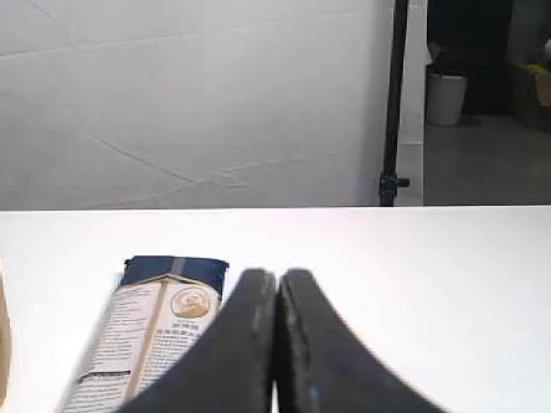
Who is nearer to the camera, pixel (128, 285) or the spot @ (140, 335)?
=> The spot @ (140, 335).
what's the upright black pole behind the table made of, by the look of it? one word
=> Metal
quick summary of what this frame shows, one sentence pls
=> A printed packet with a dark blue end lies on a white table, with dark gripper fingers blurred in the foreground and a pale backdrop and black pole behind.
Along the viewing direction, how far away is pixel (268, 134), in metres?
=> Approximately 1.00 metres.
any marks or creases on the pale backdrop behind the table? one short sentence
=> Yes, it has several visible crease lines running across it.
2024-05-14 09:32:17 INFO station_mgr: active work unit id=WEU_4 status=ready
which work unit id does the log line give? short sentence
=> The work unit id is WEU_4.
